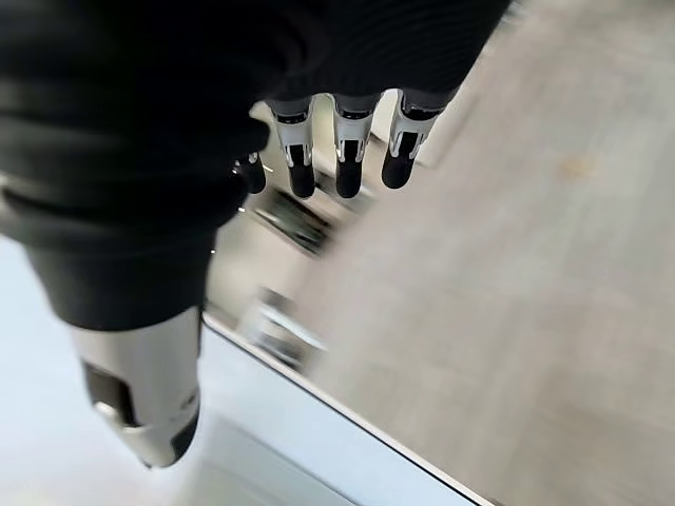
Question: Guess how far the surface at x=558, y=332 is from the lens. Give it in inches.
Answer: 34.6

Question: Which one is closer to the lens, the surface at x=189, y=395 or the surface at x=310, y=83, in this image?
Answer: surface at x=310, y=83

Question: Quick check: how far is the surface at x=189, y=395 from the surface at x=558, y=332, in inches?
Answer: 41.0

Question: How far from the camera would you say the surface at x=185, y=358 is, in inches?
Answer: 3.0

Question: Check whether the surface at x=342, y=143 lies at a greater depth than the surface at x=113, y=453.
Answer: nope

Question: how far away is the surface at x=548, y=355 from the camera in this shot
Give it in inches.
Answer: 34.0

